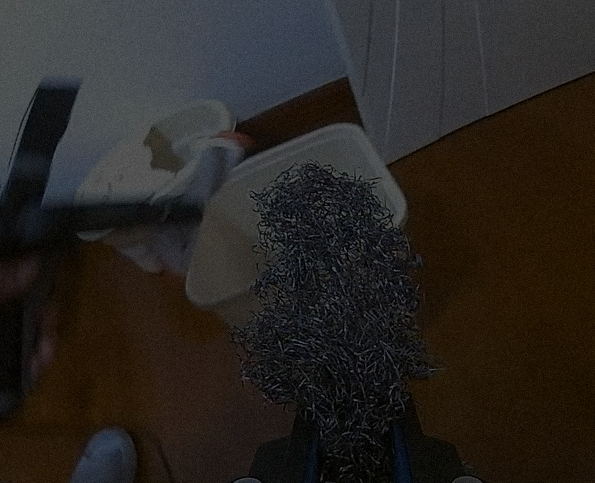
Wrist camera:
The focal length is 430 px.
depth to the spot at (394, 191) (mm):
418
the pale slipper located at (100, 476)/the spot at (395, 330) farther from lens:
pale slipper located at (100, 476)
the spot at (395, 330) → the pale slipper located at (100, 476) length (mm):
651
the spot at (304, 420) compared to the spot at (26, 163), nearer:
spot at (304, 420)
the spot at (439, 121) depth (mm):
820
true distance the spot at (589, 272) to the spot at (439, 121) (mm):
429
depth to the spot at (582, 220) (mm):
599
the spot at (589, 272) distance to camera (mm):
536
